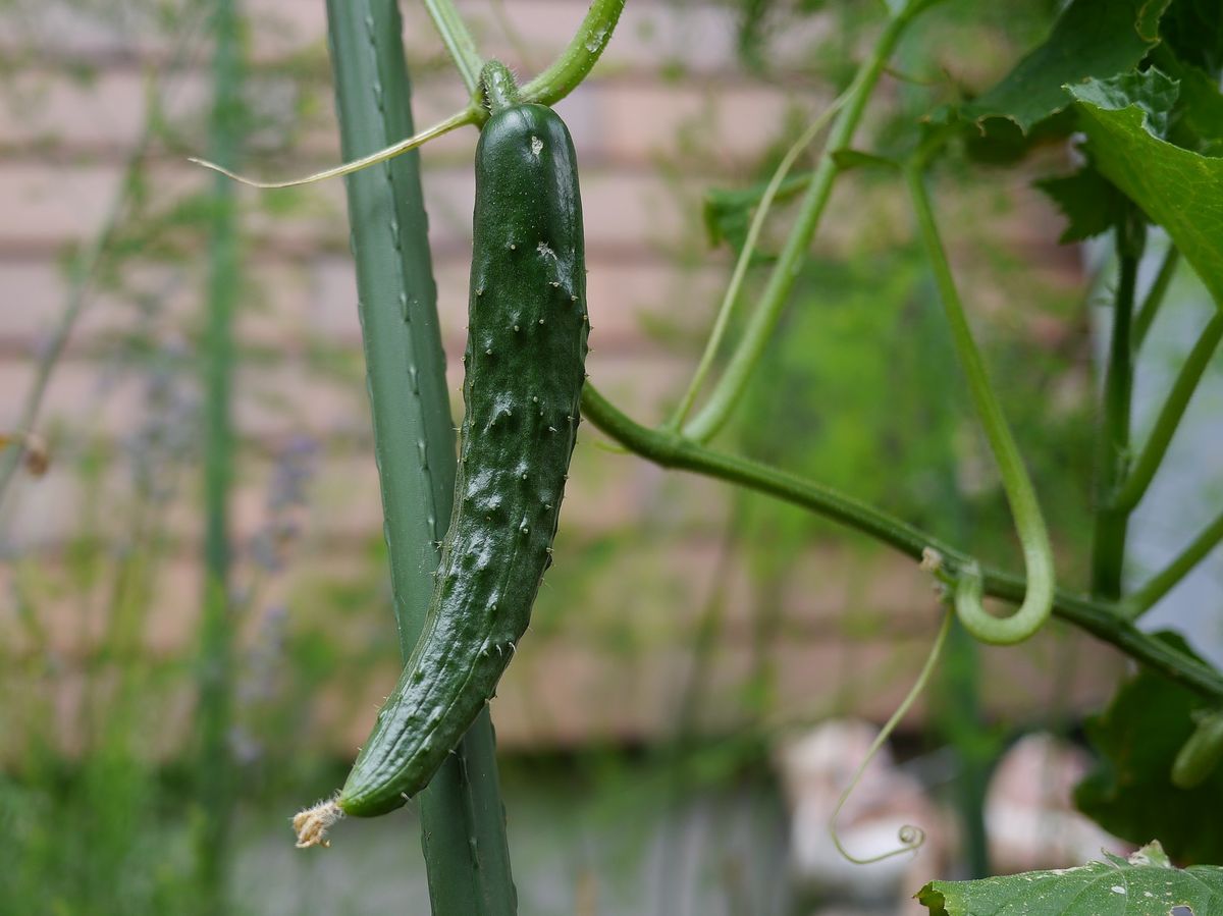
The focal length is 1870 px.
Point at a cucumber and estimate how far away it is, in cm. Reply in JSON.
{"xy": [494, 444], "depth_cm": 41.0}
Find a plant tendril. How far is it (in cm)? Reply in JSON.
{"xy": [1001, 456], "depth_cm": 51.3}
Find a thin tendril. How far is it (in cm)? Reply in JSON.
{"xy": [747, 261], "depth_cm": 53.6}
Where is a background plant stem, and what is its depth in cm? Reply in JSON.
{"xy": [1117, 425], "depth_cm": 52.0}
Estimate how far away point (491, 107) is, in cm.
41.8
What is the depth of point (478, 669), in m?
0.393
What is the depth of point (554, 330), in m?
0.412
